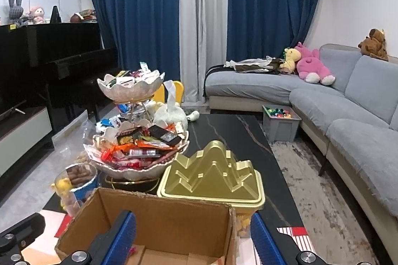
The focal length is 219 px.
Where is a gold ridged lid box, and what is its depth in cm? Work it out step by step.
Pixel: (211, 176)
Edges: (172, 162), (265, 196)
Size in the image = √((265 - 172)² + (196 - 162)²) = 99 px
Actual size ≈ 19.3 cm
Depth = focal length · actual size / size in the image = 219 · 19.3 / 99 = 42.7 cm
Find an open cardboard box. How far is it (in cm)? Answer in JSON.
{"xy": [154, 211], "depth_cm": 34.9}
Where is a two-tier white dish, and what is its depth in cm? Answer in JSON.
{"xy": [105, 158], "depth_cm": 51.7}
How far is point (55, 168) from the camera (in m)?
1.393
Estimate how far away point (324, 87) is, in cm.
174.6
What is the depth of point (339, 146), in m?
0.959
